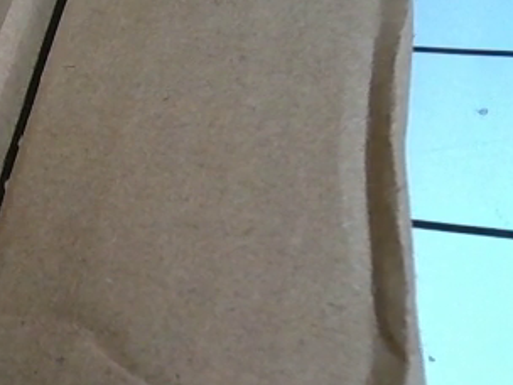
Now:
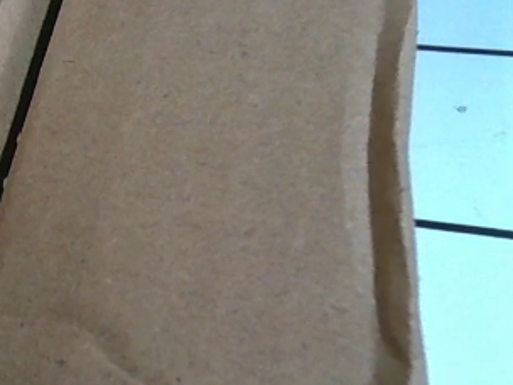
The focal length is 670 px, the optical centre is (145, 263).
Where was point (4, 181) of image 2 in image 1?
[5, 183]
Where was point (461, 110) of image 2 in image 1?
[482, 113]
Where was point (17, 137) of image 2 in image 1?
[19, 140]
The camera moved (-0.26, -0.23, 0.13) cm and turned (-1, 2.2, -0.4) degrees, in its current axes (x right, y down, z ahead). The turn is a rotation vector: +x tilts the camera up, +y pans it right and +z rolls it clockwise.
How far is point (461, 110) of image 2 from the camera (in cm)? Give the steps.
In image 1: (482, 113)
Lens distortion: small
Without the rotation = (482, 113) rotated by (1, -2.2, 0.4) degrees = (453, 106)
Disparity in x = 453 - 461 = -8 px, too small to triangulate
Depth by eye ≈ 27.9 cm
